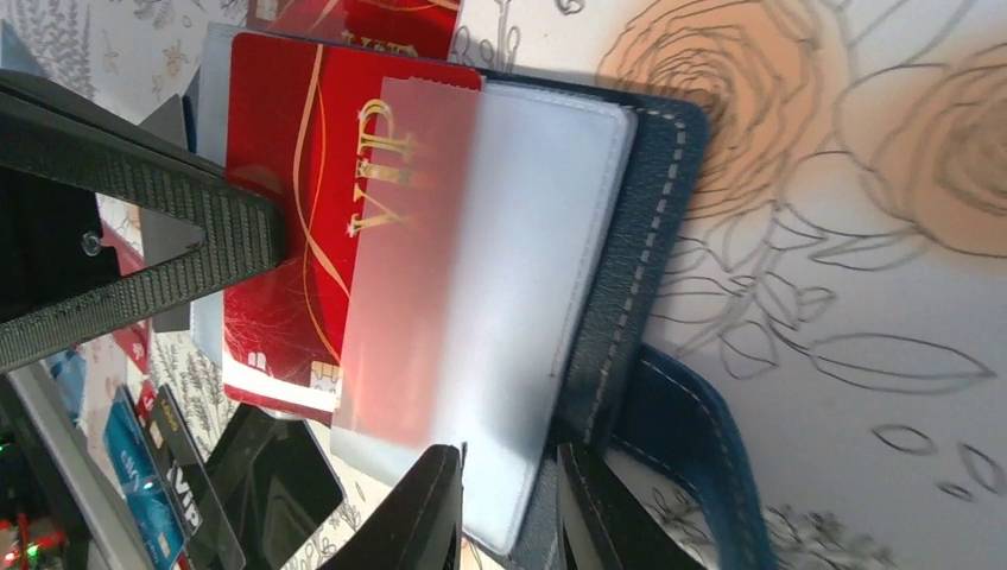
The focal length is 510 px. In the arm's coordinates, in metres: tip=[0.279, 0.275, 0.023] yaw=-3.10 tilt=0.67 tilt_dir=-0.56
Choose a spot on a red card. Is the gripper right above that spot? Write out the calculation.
Red card: at (305, 159)
Where the gripper would land: (539, 455)
Error right in the picture ≈ -0.047 m
Error up in the picture ≈ 0.061 m
Picture right, in the arm's axes = (cos(yaw), sin(yaw)) = (cos(-3.10), sin(-3.10)) = (-0.999, -0.042)
Picture up, in the arm's axes = (-sin(yaw), cos(yaw)) = (0.042, -0.999)
Move = error right × picture right + error up × picture up = -0.047 × (-0.999, -0.042) + 0.061 × (0.042, -0.999) = (0.050, -0.059) m
Goal = tip + move = (0.279, 0.275) + (0.050, -0.059) = (0.329, 0.216) m
Length of the move = √(0.050² + (-0.059)²) = 0.077 m
Lined up (within 0.02 m)? 0.077 ≥ 0.02, so no
